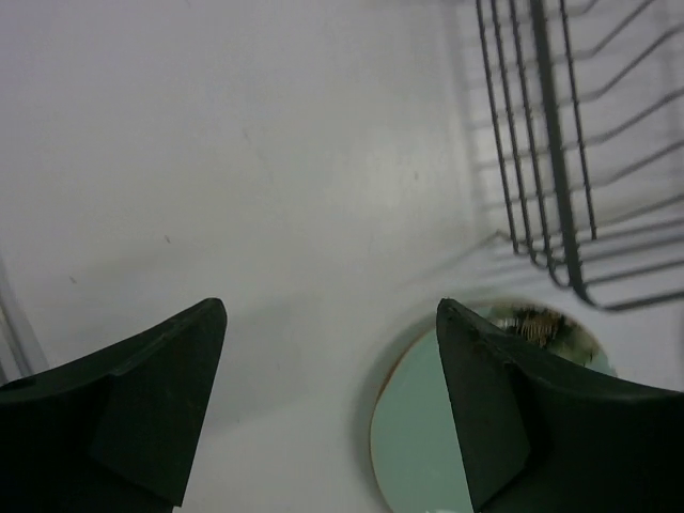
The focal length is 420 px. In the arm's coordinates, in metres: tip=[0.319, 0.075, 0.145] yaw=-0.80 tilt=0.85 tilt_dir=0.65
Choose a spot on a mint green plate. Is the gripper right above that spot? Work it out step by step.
Mint green plate: at (414, 440)
Spot straight below the gripper: (308, 276)
Gap right in the picture ≈ 0.078 m
Gap up in the picture ≈ -0.126 m
Picture right, in the arm's axes = (cos(yaw), sin(yaw)) = (cos(-0.80), sin(-0.80)) = (0.697, -0.717)
Picture up, in the arm's axes = (-sin(yaw), cos(yaw)) = (0.717, 0.697)
Move = gap right * picture right + gap up * picture up = 0.078 * (0.697, -0.717) + (-0.126) * (0.717, 0.697) = (-0.036, -0.144) m
New position = tip + move = (0.319, 0.075) + (-0.036, -0.144) = (0.283, -0.069) m
Distance to move = sqrt((-0.036)^2 + (-0.144)^2) = 0.148 m
Lined up (within 0.02 m)? 0.148 >= 0.02, so no
